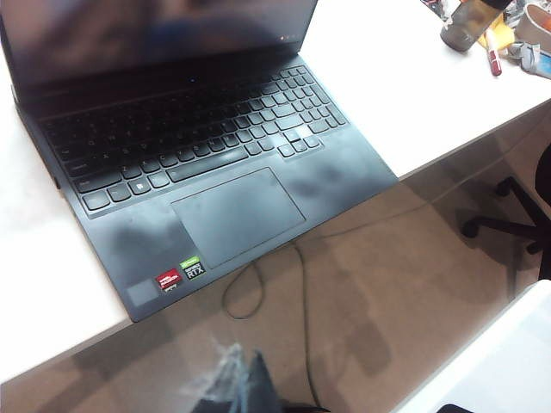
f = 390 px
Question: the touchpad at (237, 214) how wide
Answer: roughly 7.5 centimetres

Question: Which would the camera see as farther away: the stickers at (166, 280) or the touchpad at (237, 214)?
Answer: the touchpad

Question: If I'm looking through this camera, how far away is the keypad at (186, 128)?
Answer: roughly 42.4 centimetres

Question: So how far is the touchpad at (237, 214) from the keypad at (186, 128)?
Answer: roughly 11.4 centimetres

